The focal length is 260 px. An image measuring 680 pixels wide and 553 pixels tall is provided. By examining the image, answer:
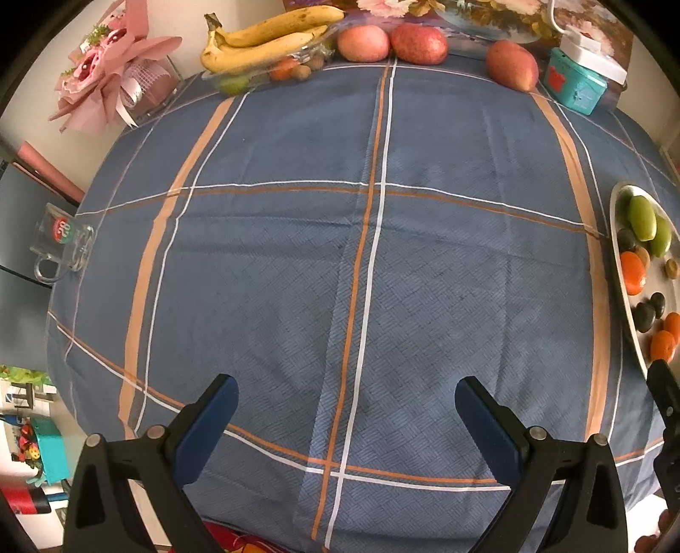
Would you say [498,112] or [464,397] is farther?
[498,112]

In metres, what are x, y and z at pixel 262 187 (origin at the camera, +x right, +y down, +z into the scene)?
(-0.072, -0.099, 0.211)

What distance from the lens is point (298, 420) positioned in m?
0.158

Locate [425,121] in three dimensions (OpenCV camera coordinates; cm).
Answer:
(7.9, -17.2, 20.3)

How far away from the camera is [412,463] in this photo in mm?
140

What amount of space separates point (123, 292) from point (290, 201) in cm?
21.7

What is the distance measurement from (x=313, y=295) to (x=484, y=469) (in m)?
0.172

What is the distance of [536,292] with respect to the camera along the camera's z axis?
0.502ft

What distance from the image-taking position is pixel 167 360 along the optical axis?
0.187 m

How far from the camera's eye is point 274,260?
0.190m

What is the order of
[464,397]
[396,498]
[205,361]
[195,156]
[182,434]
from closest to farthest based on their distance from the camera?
[182,434] < [464,397] < [396,498] < [205,361] < [195,156]

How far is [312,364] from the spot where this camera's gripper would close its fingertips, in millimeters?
43

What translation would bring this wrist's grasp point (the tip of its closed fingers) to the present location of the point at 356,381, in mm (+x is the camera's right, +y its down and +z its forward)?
(8, 17, 28)

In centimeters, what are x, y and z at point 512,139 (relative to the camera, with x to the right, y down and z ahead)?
(16.6, -15.6, 18.2)

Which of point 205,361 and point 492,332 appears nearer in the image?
point 492,332

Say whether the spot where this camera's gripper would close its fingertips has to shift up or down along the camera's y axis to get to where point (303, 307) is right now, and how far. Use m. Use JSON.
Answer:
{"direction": "up", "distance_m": 0.028}

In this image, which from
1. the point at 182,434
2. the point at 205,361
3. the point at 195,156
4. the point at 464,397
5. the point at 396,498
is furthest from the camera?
the point at 195,156

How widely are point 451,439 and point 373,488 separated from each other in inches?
2.39

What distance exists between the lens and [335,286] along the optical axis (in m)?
0.178

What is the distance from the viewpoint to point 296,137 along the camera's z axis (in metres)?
0.221

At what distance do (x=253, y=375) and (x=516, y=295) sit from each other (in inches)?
7.65

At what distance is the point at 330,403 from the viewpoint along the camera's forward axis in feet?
0.520

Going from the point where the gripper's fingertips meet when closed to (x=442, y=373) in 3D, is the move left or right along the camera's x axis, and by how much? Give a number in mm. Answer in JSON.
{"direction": "right", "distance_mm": 63}

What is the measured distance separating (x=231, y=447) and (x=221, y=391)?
0.370 ft

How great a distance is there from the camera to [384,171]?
0.195 metres

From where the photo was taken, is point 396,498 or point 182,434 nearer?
point 182,434

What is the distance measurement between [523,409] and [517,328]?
58 millimetres
